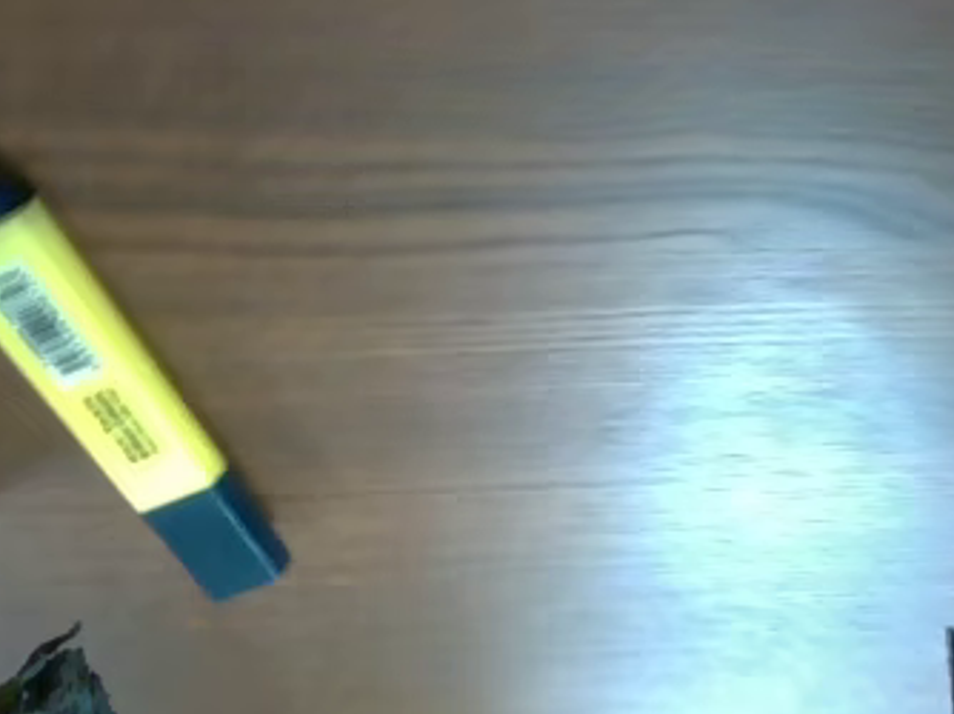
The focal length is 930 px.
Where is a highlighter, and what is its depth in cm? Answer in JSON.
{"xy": [7, 258], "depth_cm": 19.0}
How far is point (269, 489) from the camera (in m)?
0.248
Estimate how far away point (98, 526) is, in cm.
24.7
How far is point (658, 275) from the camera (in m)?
0.228
